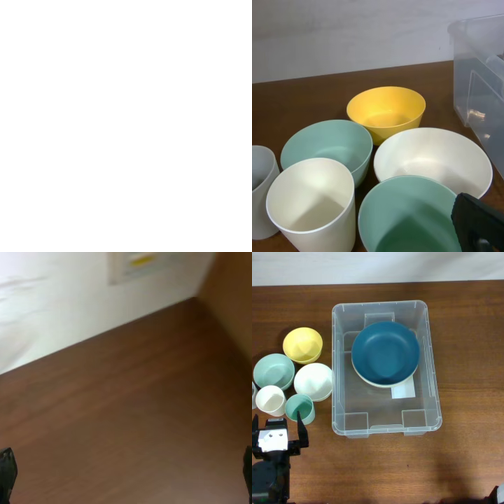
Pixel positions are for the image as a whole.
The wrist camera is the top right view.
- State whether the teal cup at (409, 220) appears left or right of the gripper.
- Right
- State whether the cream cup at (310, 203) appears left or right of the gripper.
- Left
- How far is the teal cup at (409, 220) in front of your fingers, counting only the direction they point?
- 8.0 centimeters
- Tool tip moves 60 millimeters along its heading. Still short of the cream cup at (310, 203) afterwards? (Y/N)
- Y
